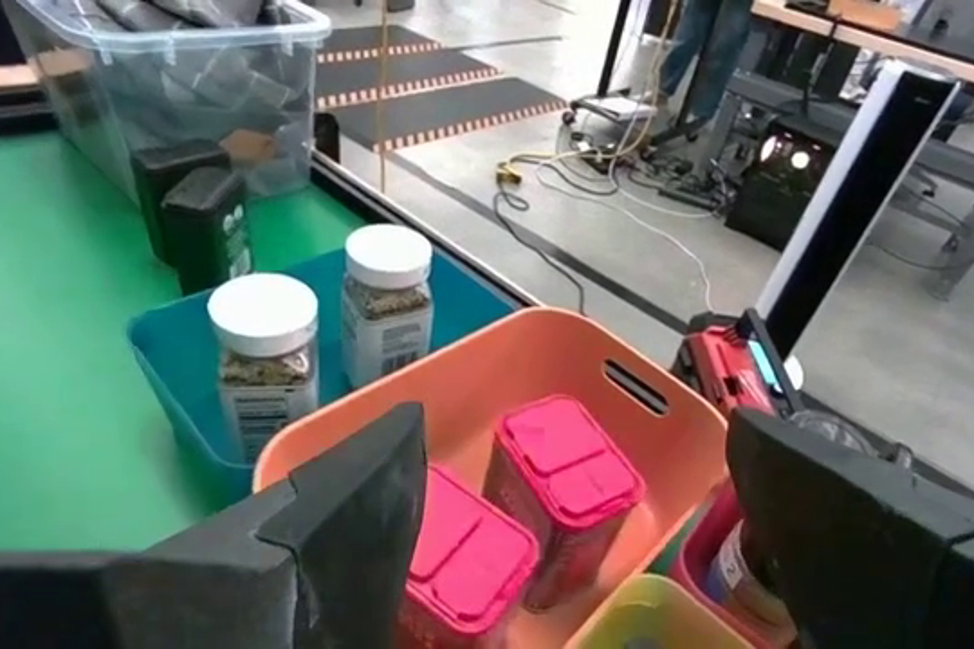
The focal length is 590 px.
If the image were flipped top to bottom before planning, on which side, right or left, would the blue bin at pixel (172, 361) appear?

Left.

If the image were rotated a full 360 degrees, which side would the blue bin at pixel (172, 361) be on, right or left?

Left.

